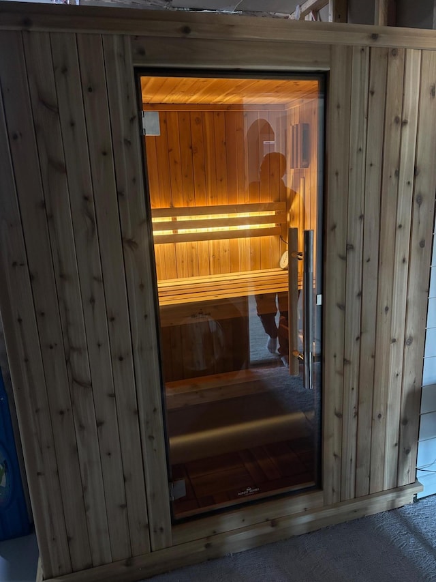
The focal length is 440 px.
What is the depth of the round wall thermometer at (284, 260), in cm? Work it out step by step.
Opposite edges: (284, 251), (284, 269)
Actual size ≈ 8.3 cm
Apparent size = 269 - 251 = 18 px
Depth = focal length * actual size / apparent size = 440 * 8.3 / 18 = 202.9 cm
